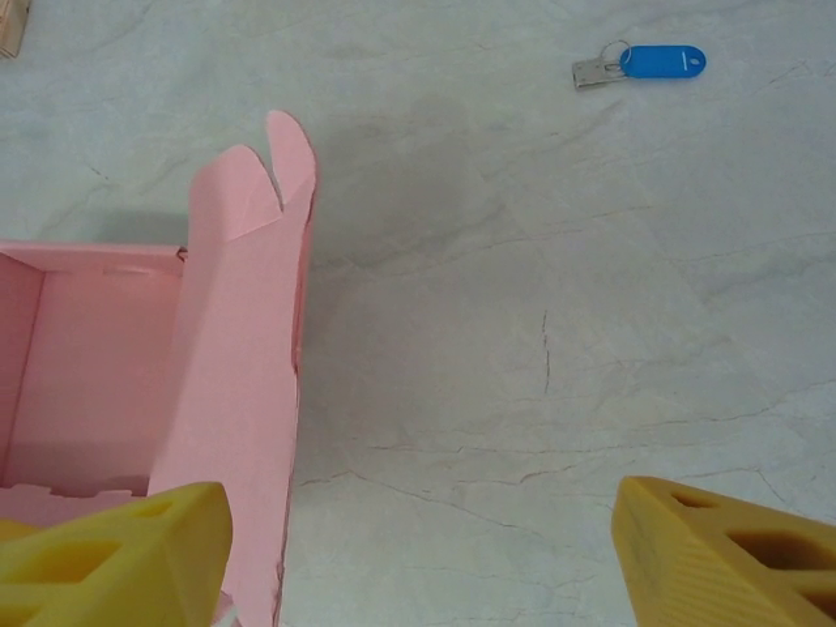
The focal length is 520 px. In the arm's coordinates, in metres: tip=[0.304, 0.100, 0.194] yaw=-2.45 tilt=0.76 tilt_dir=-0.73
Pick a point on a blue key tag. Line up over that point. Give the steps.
Blue key tag: at (655, 60)
Where the gripper would land: (468, 481)
Offset right in the picture: about 0.121 m
Offset up in the picture: about 0.237 m
Picture right, in the arm's axes = (cos(yaw), sin(yaw)) = (cos(-2.45), sin(-2.45)) = (-0.770, -0.638)
Picture up, in the arm's axes = (-sin(yaw), cos(yaw)) = (0.638, -0.770)
Move = offset right * picture right + offset up * picture up = 0.121 * (-0.770, -0.638) + 0.237 * (0.638, -0.770) = (0.058, -0.260) m
Goal = tip + move = (0.304, 0.100) + (0.058, -0.260) = (0.362, -0.160) m
Length of the move = sqrt(0.058^2 + (-0.260)^2) = 0.266 m
Lined up already (within 0.02 m)? 0.266 >= 0.02, so no
